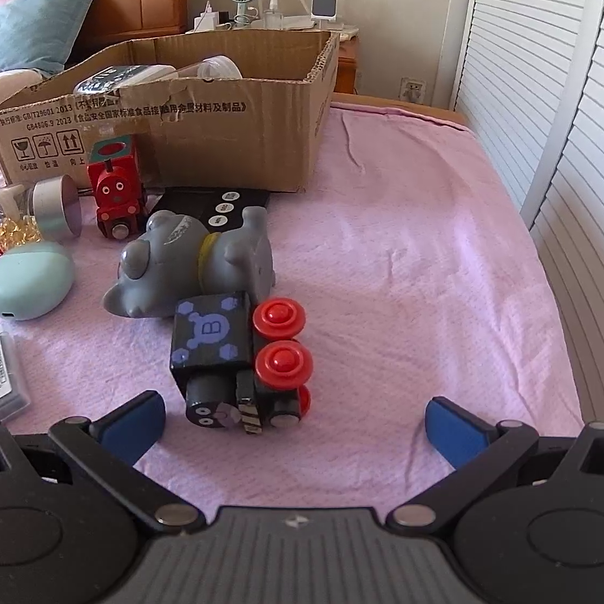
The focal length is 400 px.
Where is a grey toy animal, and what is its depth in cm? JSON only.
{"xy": [176, 262], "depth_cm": 16.2}
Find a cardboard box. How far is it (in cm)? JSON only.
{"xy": [248, 132], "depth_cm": 21.8}
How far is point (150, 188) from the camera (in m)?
0.258
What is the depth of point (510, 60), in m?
0.675
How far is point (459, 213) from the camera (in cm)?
24.4
